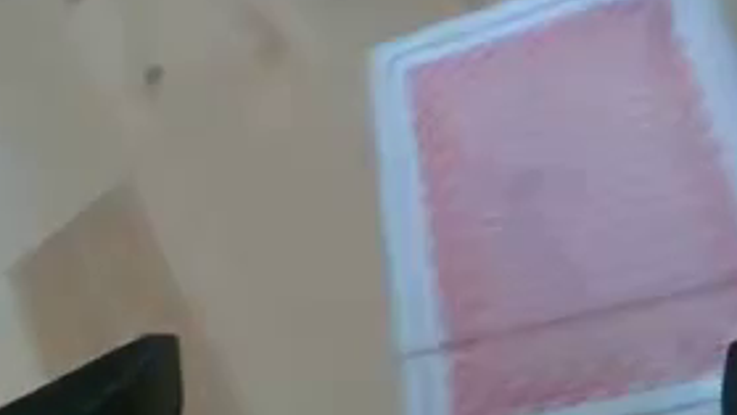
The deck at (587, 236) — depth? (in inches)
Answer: 6.3 in
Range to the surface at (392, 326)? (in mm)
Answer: 167 mm
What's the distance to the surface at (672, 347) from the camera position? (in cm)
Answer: 14.5 cm
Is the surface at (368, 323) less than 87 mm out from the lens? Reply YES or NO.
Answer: NO
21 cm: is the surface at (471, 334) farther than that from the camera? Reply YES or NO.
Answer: NO
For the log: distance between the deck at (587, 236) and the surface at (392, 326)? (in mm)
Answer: 41 mm
